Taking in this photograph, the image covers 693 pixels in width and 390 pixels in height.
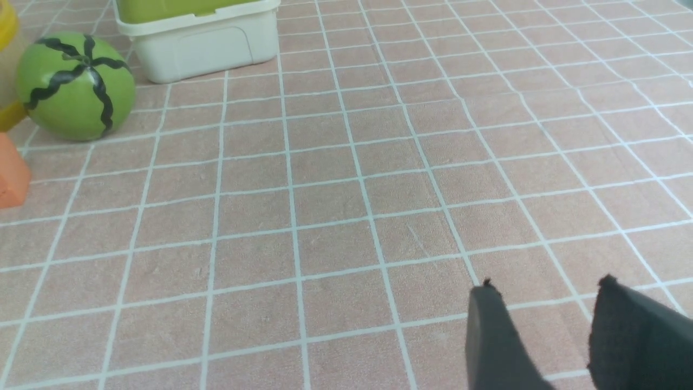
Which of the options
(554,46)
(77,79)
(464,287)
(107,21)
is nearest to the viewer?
(464,287)

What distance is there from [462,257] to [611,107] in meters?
0.178

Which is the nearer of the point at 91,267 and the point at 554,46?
the point at 91,267

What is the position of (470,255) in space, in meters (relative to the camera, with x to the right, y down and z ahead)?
(0.059, 0.027, 0.256)

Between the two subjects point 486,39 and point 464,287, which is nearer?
point 464,287

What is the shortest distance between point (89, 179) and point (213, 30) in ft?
0.500

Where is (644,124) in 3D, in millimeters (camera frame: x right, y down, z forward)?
(191, -53, 328)

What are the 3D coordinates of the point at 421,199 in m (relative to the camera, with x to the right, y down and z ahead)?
(0.038, -0.003, 0.290)

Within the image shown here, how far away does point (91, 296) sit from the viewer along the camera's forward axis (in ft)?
0.829

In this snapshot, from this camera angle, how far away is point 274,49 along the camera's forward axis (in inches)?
16.79

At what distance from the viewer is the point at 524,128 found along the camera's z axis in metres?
0.334

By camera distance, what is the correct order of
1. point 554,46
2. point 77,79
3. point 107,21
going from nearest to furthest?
1. point 77,79
2. point 554,46
3. point 107,21

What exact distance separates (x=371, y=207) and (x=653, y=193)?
0.528 feet

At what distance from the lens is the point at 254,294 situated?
9.71 inches

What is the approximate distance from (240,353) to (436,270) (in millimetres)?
103

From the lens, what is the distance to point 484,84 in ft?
1.240

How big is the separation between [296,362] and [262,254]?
0.069 meters

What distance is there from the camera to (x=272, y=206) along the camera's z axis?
0.293m

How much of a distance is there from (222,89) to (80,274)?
0.193 metres

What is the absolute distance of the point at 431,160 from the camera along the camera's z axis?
31.6cm

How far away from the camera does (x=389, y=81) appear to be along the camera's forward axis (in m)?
0.393

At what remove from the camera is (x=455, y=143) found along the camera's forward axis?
327 mm

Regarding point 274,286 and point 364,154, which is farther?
point 364,154
